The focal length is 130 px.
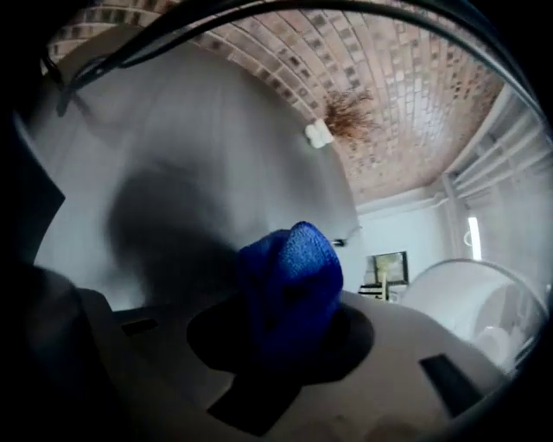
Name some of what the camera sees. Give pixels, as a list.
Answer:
- blue cloth (289, 260)

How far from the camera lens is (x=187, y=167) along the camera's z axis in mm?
124

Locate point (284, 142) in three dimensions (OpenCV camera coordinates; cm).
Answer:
(1.9, -19.9, 30.2)

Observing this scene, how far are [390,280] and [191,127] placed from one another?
4443 millimetres

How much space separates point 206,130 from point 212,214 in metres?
0.12

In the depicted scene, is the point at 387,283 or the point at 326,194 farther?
the point at 387,283

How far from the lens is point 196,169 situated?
0.13 meters

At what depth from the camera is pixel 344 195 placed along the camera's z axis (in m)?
0.62

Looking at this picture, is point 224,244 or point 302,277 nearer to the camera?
point 302,277

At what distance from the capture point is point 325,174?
0.47 m

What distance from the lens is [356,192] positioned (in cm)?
209.9

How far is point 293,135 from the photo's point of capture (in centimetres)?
35.3

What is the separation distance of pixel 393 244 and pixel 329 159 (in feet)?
11.16

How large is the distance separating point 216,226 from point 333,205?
0.42 metres

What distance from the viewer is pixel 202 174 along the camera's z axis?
138 mm

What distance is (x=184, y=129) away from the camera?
0.413 feet

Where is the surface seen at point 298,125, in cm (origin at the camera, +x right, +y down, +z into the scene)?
(7.8, -34.4, 41.0)

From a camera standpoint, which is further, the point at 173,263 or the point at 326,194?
the point at 326,194
